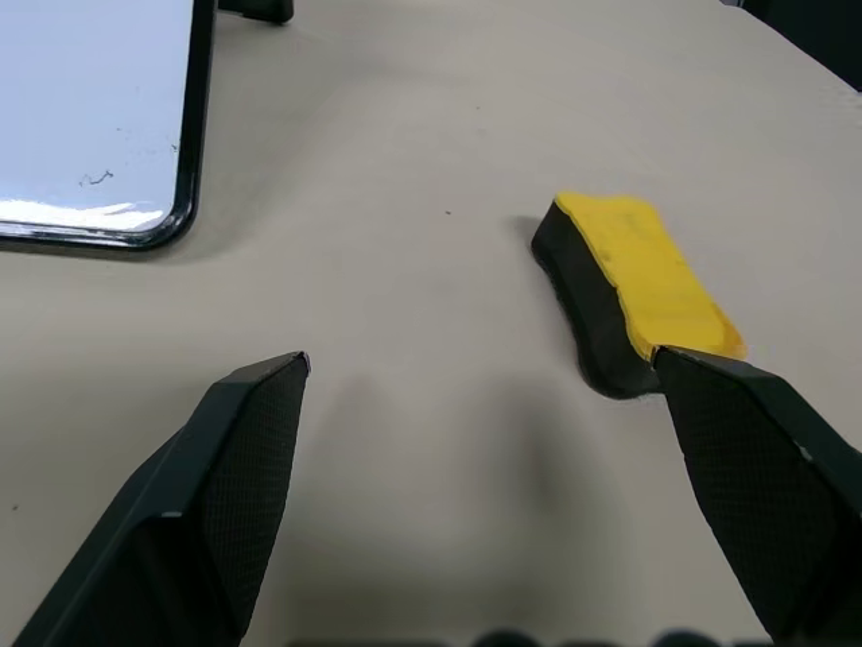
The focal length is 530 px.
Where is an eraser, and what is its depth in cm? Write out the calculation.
Position in the image: (633, 283)
Edges: (566, 312), (686, 261)
Size in the image = sqrt((686 - 566)^2 + (312 - 261)^2) = 130 px
Physical size ≈ 3.6 cm
Distance = focal length * physical size / size in the image = 530 * 3.6 / 130 = 14.7 cm
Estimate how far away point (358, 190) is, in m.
0.173
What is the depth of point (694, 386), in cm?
8.8
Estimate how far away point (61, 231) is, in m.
0.129
